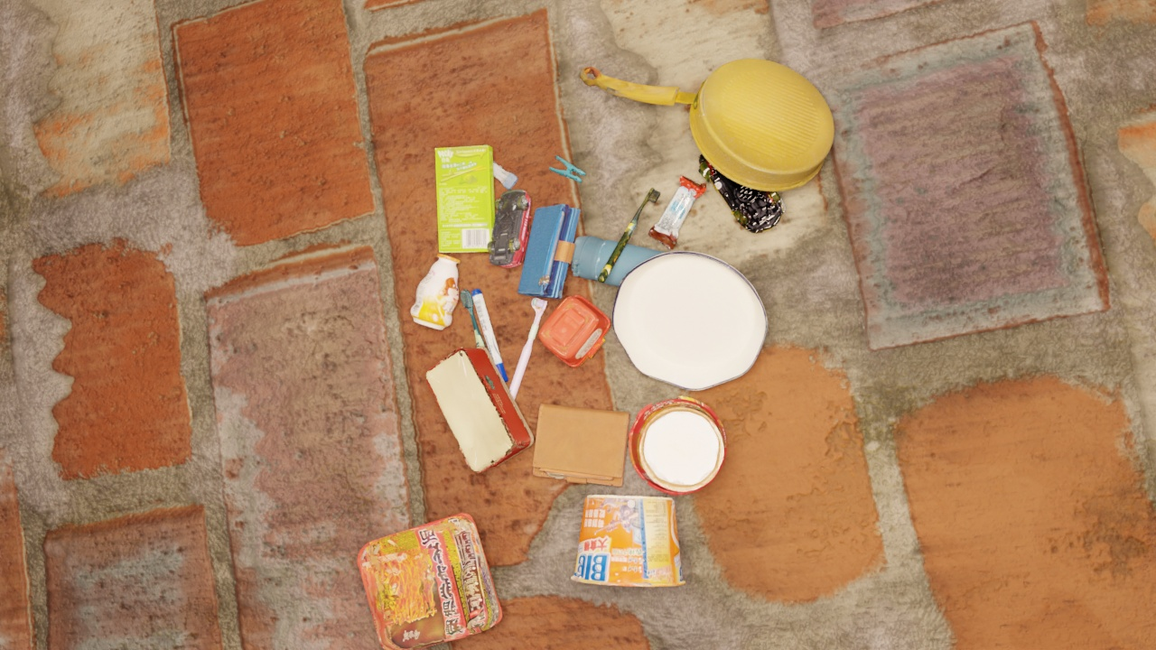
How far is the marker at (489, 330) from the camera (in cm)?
122.8
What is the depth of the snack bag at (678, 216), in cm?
118.1
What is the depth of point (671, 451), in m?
1.054
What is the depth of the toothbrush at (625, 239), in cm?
115.6
